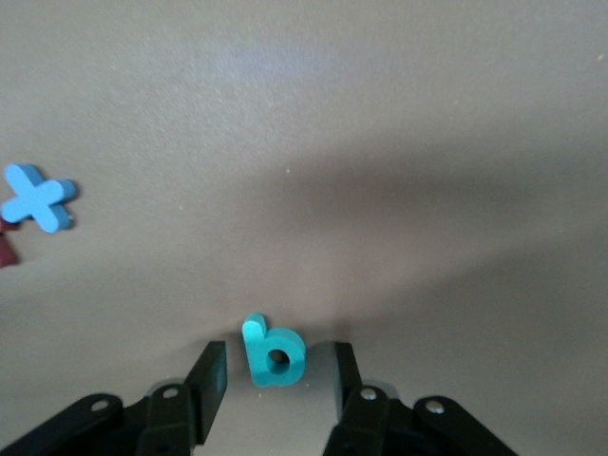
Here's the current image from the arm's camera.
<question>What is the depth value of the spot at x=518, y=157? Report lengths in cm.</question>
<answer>14.0</answer>
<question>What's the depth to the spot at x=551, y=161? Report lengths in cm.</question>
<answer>13.9</answer>
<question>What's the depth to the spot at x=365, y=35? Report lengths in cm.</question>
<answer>13.5</answer>
